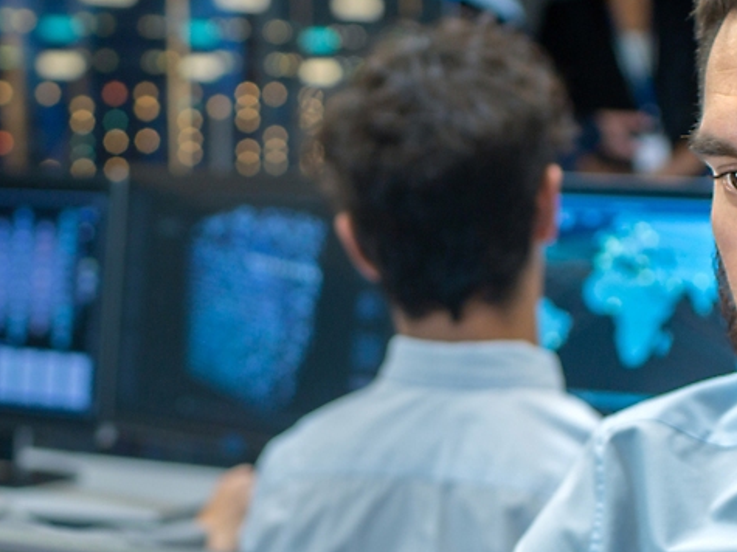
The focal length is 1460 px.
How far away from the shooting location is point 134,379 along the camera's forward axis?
2379 millimetres

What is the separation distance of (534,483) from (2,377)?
4.24 feet

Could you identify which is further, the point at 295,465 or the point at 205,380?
the point at 205,380

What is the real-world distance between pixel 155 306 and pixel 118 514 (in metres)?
0.34

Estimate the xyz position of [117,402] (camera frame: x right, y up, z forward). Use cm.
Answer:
(-41, -21, 239)

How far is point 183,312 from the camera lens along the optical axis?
2339mm

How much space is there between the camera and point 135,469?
2.66 metres

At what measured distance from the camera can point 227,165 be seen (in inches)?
206

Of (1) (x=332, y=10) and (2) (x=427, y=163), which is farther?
(1) (x=332, y=10)

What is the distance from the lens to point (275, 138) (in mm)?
5268

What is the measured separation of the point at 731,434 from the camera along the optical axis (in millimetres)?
1057

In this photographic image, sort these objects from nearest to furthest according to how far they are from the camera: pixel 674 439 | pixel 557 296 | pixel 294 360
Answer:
pixel 674 439, pixel 557 296, pixel 294 360

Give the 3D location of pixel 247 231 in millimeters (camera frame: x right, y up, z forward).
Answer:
(-186, 67, 2258)

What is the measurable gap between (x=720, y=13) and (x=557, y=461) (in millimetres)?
658

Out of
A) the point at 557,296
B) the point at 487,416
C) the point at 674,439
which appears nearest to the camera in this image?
the point at 674,439

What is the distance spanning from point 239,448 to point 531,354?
3.23ft

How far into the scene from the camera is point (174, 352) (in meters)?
2.35

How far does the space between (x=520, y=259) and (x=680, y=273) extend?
0.24m

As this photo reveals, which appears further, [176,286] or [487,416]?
[176,286]

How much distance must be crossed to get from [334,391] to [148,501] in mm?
441

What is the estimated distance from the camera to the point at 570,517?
106 centimetres

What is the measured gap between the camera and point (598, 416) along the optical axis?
5.92ft

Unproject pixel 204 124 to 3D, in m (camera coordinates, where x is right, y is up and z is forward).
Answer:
(-0.58, 0.53, 5.22)
